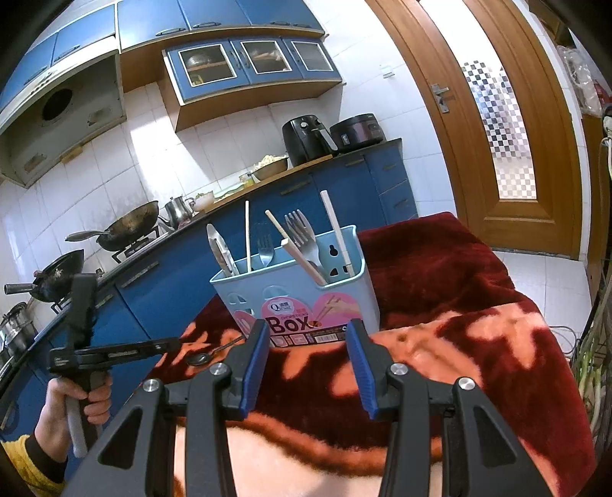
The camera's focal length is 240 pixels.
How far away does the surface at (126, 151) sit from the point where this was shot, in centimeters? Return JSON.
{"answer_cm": 85.2}
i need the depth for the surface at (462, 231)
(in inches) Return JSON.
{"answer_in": 13.6}
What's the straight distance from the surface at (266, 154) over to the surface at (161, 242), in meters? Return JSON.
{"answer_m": 0.959}
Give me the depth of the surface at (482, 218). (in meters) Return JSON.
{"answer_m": 1.108}
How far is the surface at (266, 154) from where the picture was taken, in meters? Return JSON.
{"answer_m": 1.326}
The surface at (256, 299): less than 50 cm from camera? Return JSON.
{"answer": true}
